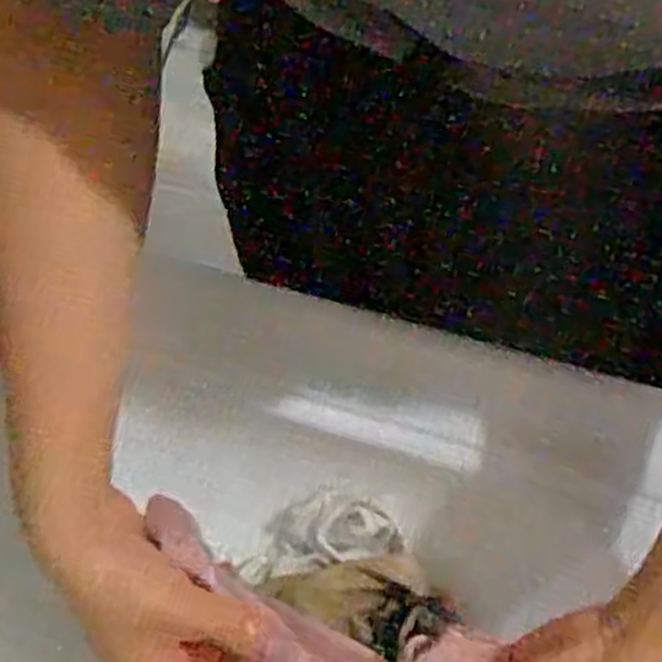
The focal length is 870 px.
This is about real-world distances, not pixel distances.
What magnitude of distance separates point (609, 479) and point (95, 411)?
281mm

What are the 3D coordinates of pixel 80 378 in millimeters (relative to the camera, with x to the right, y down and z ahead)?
(-113, 20, 383)

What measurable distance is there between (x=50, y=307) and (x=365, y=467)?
0.769 feet

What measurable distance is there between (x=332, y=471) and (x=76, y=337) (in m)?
0.209

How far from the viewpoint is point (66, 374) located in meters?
0.381

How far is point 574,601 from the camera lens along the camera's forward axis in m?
0.490

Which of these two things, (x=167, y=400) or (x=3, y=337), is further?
(x=167, y=400)

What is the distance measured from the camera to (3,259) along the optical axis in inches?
14.26

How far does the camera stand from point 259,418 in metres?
0.538

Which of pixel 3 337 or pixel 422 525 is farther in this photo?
pixel 422 525

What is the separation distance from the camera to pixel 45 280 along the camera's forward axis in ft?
1.215

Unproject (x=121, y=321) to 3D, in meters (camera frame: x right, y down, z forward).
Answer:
(-0.095, -0.005, 0.386)

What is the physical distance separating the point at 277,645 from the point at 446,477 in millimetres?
162

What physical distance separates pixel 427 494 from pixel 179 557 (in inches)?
6.84

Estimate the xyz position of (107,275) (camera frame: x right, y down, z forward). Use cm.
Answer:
(-10.0, -2.5, 37.7)

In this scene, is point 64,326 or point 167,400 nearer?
point 64,326

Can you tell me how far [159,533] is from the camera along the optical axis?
415 millimetres

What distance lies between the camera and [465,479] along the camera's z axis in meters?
0.525

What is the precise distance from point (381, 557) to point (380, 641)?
0.047 metres

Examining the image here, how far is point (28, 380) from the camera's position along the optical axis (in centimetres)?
37.6

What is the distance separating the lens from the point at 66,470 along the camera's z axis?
385 mm
